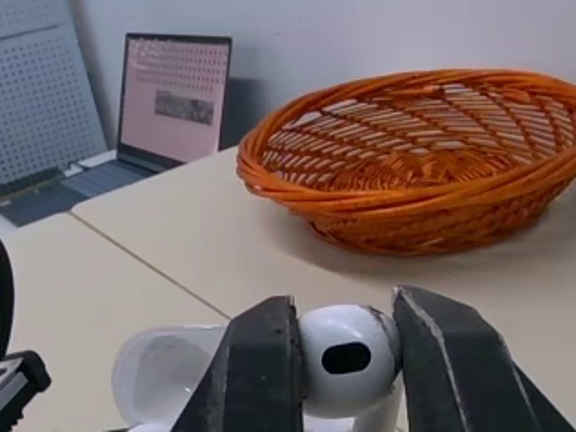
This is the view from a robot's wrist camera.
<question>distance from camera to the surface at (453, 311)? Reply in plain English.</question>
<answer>The surface at (453, 311) sits about 8.9cm away.</answer>
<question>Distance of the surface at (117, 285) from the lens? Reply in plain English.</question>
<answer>About 56.2cm from the camera.</answer>
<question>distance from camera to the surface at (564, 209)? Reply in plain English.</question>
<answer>About 58.1cm from the camera.</answer>
